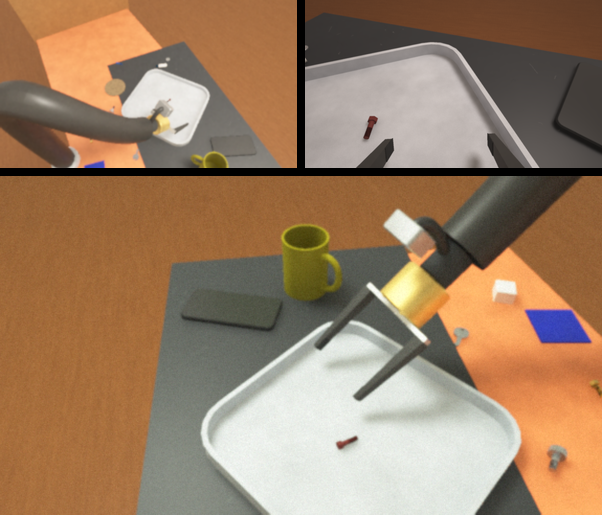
Estimate depth: the spot at pixel <364, 13>. [cm]
212.3 centimeters.
How far does the tray seen at <407, 110> sit from the bolt seen at <370, 126> (cm)?
4.4 centimeters.
For this image, determine the depth of the spot at pixel <532, 100>. [cm]
23.3 centimeters.
